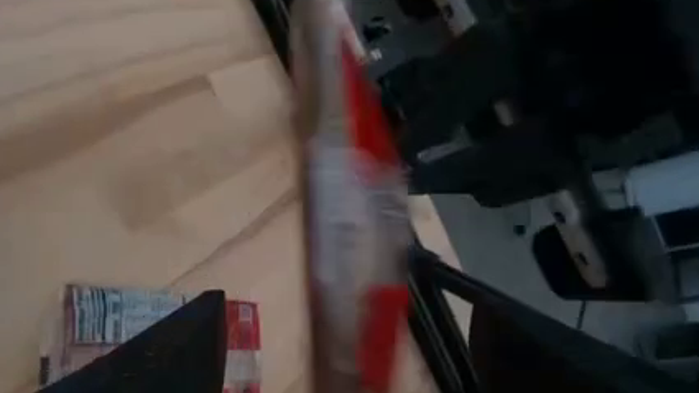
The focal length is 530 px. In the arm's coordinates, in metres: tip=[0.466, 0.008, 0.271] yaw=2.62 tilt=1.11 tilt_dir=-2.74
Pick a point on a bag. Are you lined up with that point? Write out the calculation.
Bag: at (344, 254)
Going straight down, the gripper lands at: (326, 323)
Offset right in the picture ≈ 0.001 m
Offset up in the picture ≈ 0.016 m
Picture right, in the arm's axes = (cos(yaw), sin(yaw)) = (cos(2.62), sin(2.62)) = (-0.867, 0.498)
Picture up, in the arm's axes = (-sin(yaw), cos(yaw)) = (-0.498, -0.867)
Move = offset right * picture right + offset up * picture up = 0.001 * (-0.867, 0.498) + 0.016 * (-0.498, -0.867) = (-0.009, -0.013) m
Target = tip + move = (0.466, 0.008) + (-0.009, -0.013) = (0.457, -0.005) m
Length of the move = sqrt((-0.009)^2 + (-0.013)^2) = 0.016 m
Lined up (within 0.02 m)? 0.016 < 0.02, so yes
